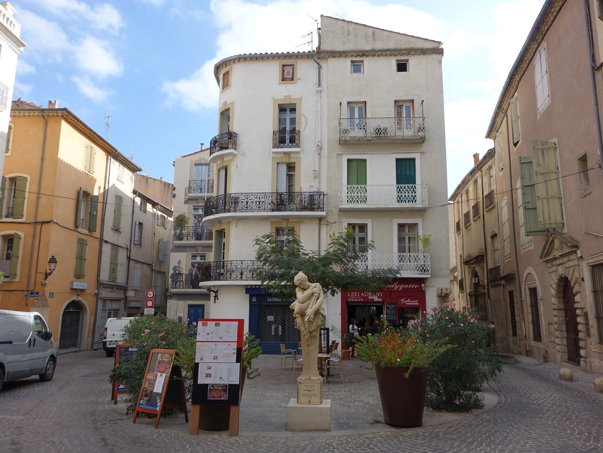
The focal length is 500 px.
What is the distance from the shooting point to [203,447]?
671 cm

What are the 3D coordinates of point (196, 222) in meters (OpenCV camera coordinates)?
(-6.37, -0.26, 30.33)

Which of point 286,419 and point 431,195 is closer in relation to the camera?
point 286,419

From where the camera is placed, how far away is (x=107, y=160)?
92.4ft

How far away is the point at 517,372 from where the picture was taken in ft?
49.9

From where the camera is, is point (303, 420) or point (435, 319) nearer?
point (303, 420)

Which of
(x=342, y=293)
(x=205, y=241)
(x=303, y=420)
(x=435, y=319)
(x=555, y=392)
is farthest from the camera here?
(x=205, y=241)

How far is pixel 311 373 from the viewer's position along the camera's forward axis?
7812 millimetres

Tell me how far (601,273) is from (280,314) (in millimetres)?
12847

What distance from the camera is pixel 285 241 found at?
1588cm

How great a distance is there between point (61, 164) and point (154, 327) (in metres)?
17.4

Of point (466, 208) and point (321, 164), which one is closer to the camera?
point (321, 164)

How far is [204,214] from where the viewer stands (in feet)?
79.2

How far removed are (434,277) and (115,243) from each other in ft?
59.7

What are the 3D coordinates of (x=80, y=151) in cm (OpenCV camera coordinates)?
(-1111, -377, 2506)

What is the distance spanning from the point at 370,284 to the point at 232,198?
383 inches

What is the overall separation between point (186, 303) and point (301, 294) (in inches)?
865

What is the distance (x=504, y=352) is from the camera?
2400 centimetres

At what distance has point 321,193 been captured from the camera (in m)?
22.4

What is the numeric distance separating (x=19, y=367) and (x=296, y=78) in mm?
17060

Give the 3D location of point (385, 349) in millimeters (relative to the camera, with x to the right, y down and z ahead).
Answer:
(1336, 1942, 7922)

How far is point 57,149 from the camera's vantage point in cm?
2294

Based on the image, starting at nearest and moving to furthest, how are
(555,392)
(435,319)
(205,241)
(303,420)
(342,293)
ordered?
(303,420), (435,319), (555,392), (342,293), (205,241)
